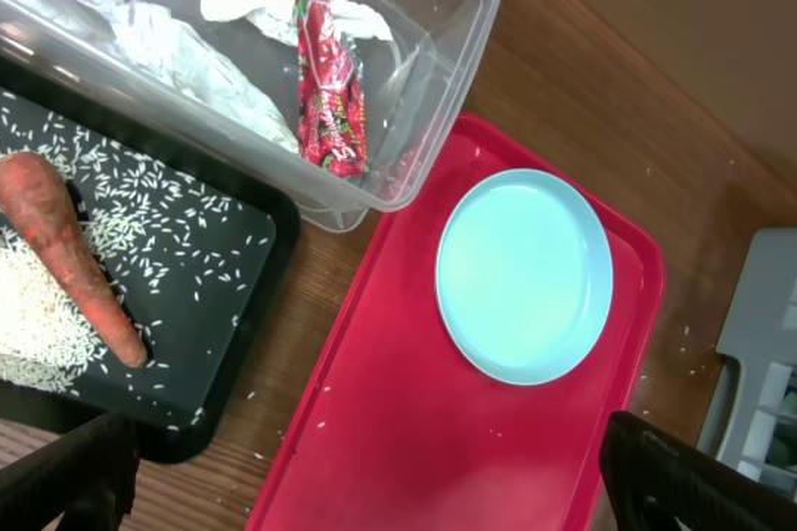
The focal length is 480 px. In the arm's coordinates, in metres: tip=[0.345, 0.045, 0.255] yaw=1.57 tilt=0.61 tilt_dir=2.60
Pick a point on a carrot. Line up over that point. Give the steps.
Carrot: at (68, 252)
Going straight down, the gripper lands at: (245, 333)
Offset right in the picture ≈ -0.107 m
Offset up in the picture ≈ 0.051 m
Picture right, in the arm's axes = (cos(yaw), sin(yaw)) = (cos(1.57), sin(1.57)) = (0.001, 1.000)
Picture up, in the arm's axes = (-sin(yaw), cos(yaw)) = (-1.000, 0.001)
Move = offset right × picture right + offset up × picture up = -0.107 × (0.001, 1.000) + 0.051 × (-1.000, 0.001) = (-0.051, -0.107) m
Goal = tip + move = (0.345, 0.045) + (-0.051, -0.107) = (0.294, -0.062) m
Length of the move = √((-0.051)² + (-0.107)²) = 0.119 m
Lined up before the move (within 0.02 m)? 0.119 ≥ 0.02, so no
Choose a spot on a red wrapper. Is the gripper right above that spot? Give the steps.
Red wrapper: at (325, 102)
Going straight down, the gripper lands at: (245, 333)
Offset right in the picture ≈ 0.052 m
Offset up in the picture ≈ 0.170 m
Picture right, in the arm's axes = (cos(yaw), sin(yaw)) = (cos(1.57), sin(1.57)) = (0.001, 1.000)
Picture up, in the arm's axes = (-sin(yaw), cos(yaw)) = (-1.000, 0.001)
Move = offset right × picture right + offset up × picture up = 0.052 × (0.001, 1.000) + 0.170 × (-1.000, 0.001) = (-0.170, 0.052) m
Goal = tip + move = (0.345, 0.045) + (-0.170, 0.052) = (0.175, 0.097) m
Length of the move = √((-0.170)² + 0.052²) = 0.178 m
Lined up (within 0.02 m)? 0.178 ≥ 0.02, so no
